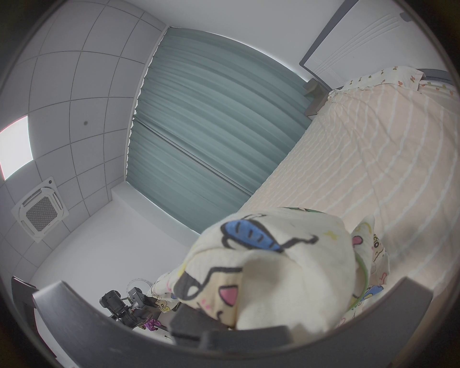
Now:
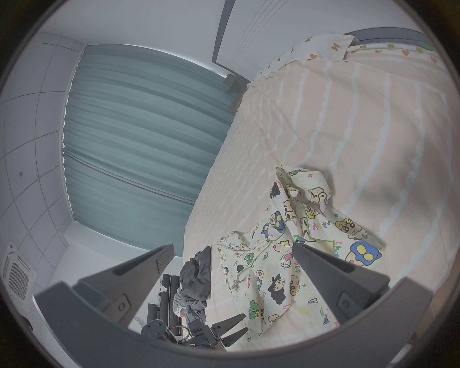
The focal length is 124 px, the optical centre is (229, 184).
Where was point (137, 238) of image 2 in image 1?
[182, 212]
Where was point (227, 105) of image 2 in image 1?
[304, 107]
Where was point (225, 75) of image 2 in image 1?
[307, 80]
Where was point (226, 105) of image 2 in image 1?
[302, 107]
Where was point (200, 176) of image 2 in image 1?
[265, 170]
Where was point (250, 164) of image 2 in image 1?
[342, 157]
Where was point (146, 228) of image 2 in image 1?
[194, 206]
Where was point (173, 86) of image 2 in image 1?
[256, 80]
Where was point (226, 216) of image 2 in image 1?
[310, 200]
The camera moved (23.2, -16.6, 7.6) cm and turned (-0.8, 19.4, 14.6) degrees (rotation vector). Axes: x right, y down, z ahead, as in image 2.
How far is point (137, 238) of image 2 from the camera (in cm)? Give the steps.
Match in image 1: (182, 212)
Lens distortion: too large to triangulate
Depth ≈ 198.2 cm
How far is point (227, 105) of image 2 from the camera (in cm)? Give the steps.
Match in image 1: (304, 107)
Lens distortion: too large to triangulate
Depth ≈ 138.4 cm
